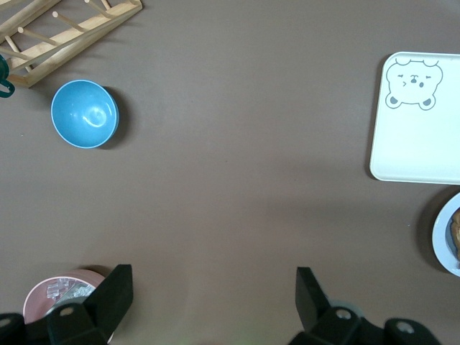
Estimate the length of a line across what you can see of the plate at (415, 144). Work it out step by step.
True size ≈ 26.9 cm
Edge pixels: (414, 182), (421, 53)
Size in pixels = √((421 − 414)² + (182 − 53)²) = 129 px
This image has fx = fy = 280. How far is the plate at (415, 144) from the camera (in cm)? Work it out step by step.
Distance = focal length × true size / size in pixels = 280 × 26.9 / 129 = 58.4 cm
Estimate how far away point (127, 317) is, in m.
0.68
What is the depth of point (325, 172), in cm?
61.2
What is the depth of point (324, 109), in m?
0.59
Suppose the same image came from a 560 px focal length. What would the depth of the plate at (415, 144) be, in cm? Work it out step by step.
Distance = focal length × true size / size in pixels = 560 × 26.9 / 129 = 116.8 cm
